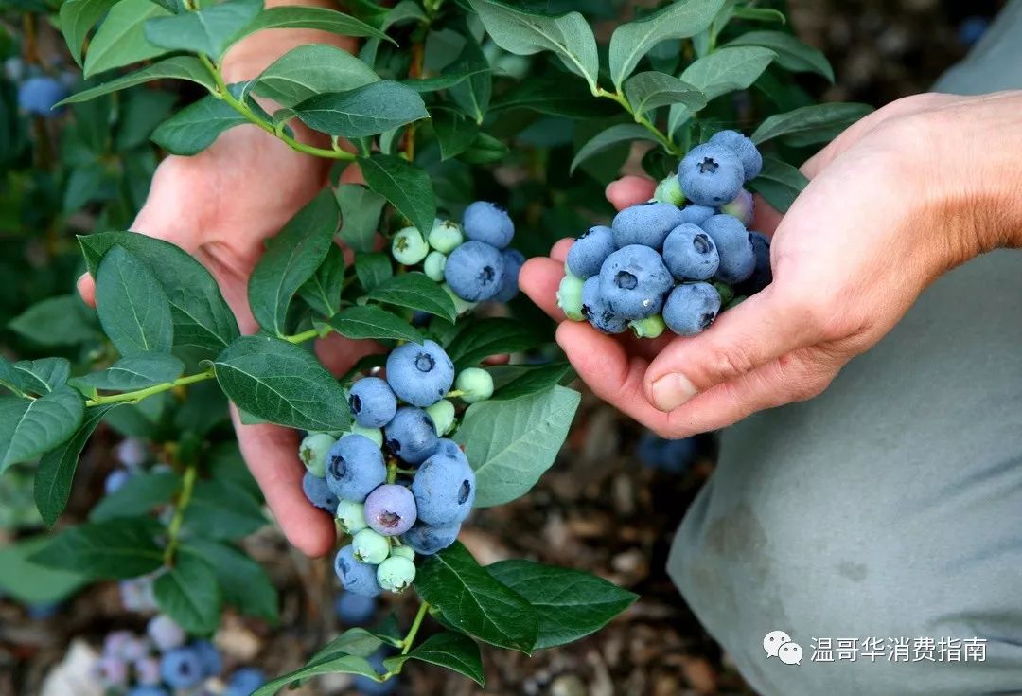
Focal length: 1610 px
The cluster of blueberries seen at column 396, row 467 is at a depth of 18.1 inches.
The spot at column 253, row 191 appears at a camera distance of 21.5 inches.
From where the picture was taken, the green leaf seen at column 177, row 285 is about 18.6 inches away.
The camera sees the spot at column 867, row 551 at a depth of 21.2 inches.
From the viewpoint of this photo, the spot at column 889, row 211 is 17.7 inches away.
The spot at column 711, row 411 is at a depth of 19.2 inches.
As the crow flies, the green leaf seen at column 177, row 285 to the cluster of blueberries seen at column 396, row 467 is 3.3 inches.
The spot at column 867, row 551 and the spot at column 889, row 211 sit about 5.5 inches from each other.
